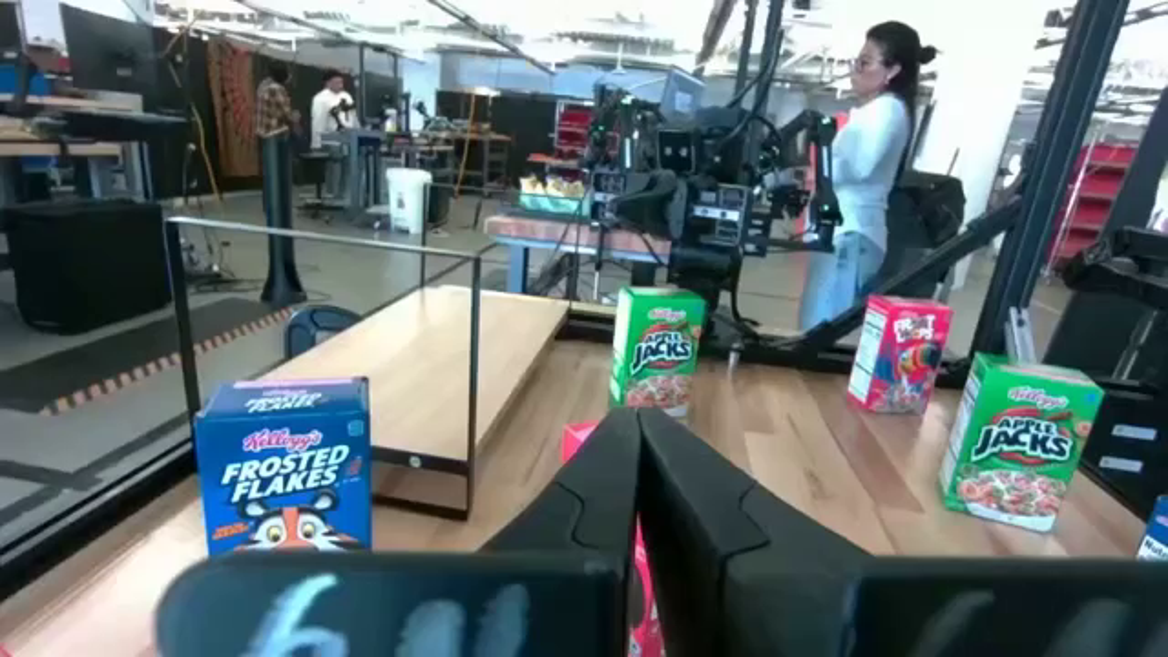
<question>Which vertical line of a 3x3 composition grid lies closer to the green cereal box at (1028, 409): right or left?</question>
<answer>Right.</answer>
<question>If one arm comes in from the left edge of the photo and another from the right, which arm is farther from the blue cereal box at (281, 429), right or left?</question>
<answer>Right.</answer>
